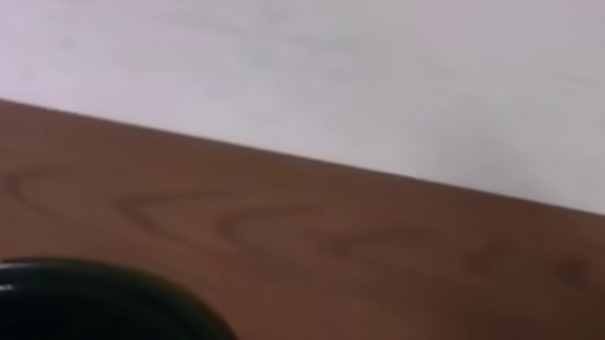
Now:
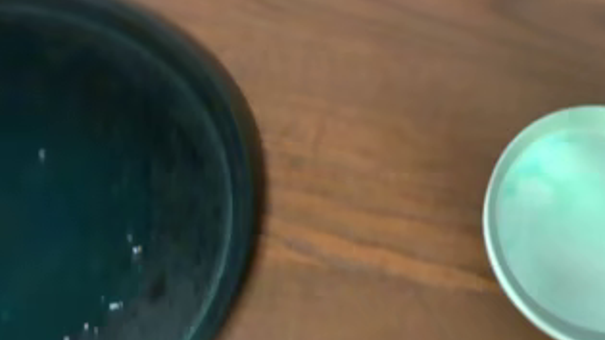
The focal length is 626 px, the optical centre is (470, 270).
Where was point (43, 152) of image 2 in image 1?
out of view
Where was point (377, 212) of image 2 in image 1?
out of view
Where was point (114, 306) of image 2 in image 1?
out of view
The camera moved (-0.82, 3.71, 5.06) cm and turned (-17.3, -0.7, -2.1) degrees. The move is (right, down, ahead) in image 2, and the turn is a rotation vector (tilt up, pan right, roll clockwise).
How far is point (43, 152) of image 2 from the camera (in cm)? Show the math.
Match in image 1: out of view, so can't triangulate
Depth ~ 41.9 cm
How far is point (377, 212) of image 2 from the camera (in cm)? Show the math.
Match in image 1: out of view, so can't triangulate
Depth ~ 44.9 cm
